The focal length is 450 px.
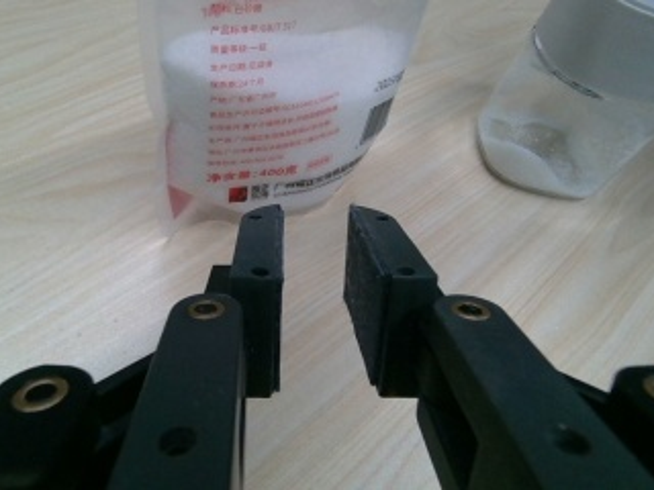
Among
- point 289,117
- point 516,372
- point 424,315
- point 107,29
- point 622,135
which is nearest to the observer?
point 516,372

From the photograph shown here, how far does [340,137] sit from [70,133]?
0.142 metres

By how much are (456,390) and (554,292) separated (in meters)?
0.187

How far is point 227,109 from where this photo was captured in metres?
0.147

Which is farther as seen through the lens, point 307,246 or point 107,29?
point 107,29

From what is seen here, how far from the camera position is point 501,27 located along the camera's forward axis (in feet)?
1.315

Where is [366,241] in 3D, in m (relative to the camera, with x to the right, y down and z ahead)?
(0.008, -0.001, 0.097)

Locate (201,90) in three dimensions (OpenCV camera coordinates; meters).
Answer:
(-0.040, -0.049, 0.139)

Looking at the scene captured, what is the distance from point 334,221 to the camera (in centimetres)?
22.4

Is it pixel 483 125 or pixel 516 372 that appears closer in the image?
pixel 516 372

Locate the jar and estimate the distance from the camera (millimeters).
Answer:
(589,101), 234 millimeters

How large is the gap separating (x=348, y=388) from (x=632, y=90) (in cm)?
19.7

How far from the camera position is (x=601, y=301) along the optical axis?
0.234 meters

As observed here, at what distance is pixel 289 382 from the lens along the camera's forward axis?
0.170m

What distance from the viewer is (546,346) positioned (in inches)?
8.22

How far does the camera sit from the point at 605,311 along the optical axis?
230mm

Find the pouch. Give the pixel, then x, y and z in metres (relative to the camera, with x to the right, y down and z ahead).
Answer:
[283,101], at (-0.016, -0.050, 0.154)

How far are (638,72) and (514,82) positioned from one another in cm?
6.2

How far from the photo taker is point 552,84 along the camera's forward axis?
244 millimetres
